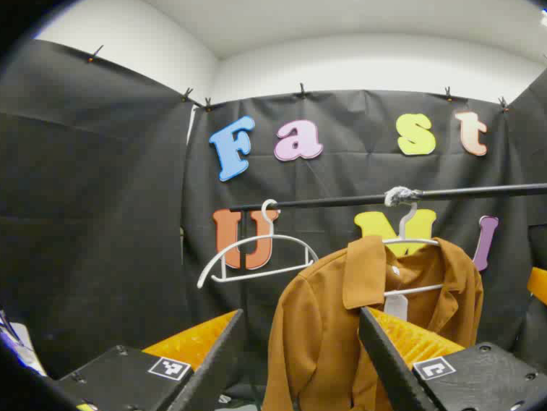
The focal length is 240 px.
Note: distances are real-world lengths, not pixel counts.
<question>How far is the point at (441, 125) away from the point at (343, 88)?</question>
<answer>0.573m</answer>
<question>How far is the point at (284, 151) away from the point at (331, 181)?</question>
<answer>0.283m</answer>
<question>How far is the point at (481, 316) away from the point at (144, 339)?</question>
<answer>1.423m</answer>
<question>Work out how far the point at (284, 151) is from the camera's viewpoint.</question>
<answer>1.058m</answer>
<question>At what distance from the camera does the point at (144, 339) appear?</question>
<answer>0.716m</answer>
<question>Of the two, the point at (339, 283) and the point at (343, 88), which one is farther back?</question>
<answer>the point at (343, 88)</answer>
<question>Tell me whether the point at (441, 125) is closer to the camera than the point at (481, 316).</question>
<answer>no</answer>
